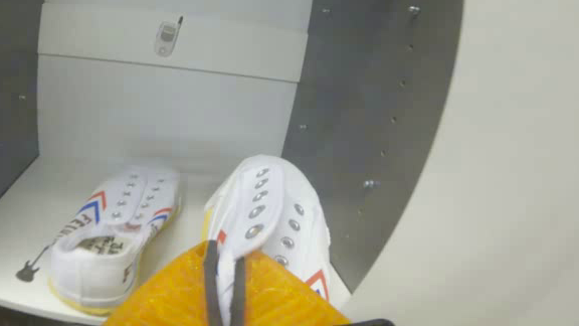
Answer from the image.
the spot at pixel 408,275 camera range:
19.4 centimetres
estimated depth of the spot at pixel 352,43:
29.3 centimetres
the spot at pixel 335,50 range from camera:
32.9 centimetres
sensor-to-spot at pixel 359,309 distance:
23.2 centimetres
